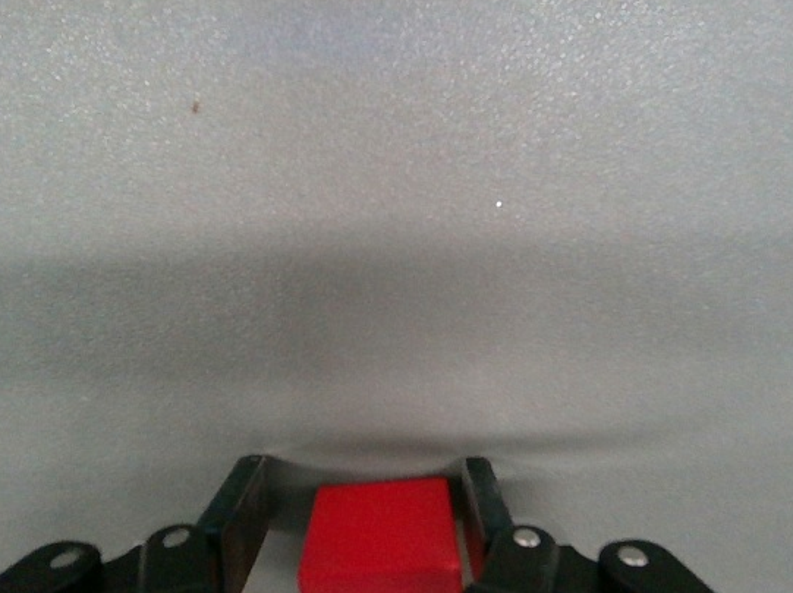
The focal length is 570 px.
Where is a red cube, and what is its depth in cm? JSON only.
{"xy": [377, 541], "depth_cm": 13.2}
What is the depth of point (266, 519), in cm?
15.9
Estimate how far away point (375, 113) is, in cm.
13.7
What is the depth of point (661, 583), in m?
0.098
